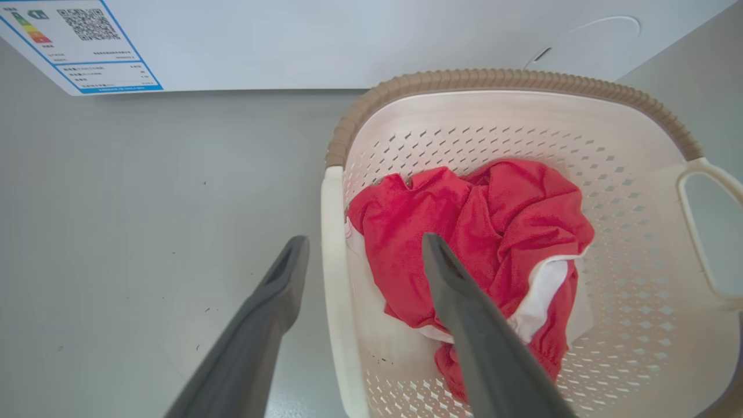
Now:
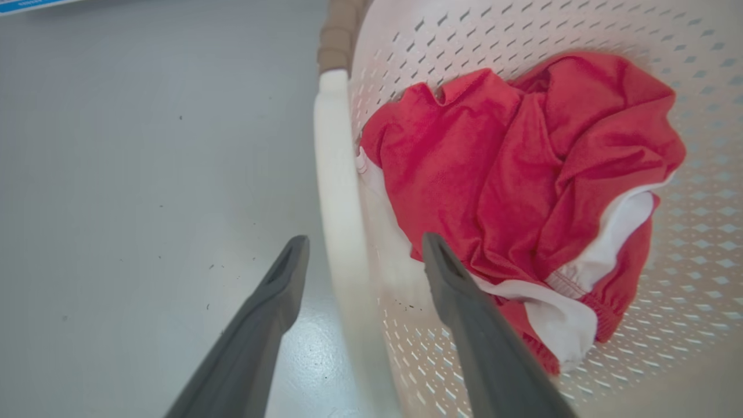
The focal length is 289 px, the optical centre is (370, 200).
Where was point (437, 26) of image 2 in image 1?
[405, 139]
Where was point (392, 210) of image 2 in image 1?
[371, 271]
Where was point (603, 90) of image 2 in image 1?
[529, 186]
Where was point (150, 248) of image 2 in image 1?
[158, 292]
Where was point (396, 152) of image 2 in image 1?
[375, 223]
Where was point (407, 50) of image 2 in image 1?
[384, 152]
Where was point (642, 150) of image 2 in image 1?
[557, 229]
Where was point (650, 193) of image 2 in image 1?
[566, 261]
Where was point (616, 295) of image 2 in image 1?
[550, 346]
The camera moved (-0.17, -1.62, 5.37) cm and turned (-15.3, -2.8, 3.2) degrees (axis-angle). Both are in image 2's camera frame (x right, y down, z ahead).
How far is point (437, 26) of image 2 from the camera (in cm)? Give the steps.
Same point in image 1: (405, 139)
Lens distortion: small
Without the rotation = (405, 139) rotated by (15.3, 2.8, -3.2) degrees = (418, 48)
Parallax in y = 48 - 26 = 22 px
Pixels from centre = 48 - 200 = -152 px
Depth = (focal length * move down - pixels from centre * move ahead) / parallax = (289 * (-1.62) - (-152) * 5.37) / 22 = (-468.18 - (-816.24)) / 22 = 348.06 / 22 = 15.8 cm
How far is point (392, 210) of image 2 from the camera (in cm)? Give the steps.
Same point in image 1: (371, 271)
Lens distortion: small
Without the rotation = (371, 271) rotated by (15.3, 2.8, -3.2) degrees = (387, 192)
Parallax in y = 192 - 210 = -18 px
Pixels from centre = 192 - 200 = -8 px
Depth = (focal length * move down - pixels from centre * move ahead) / parallax = (289 * (-1.62) - (-8) * 5.37) / (-18) = (-468.18 - (-42.96)) / (-18) = -425.22 / (-18) = 23.6 cm
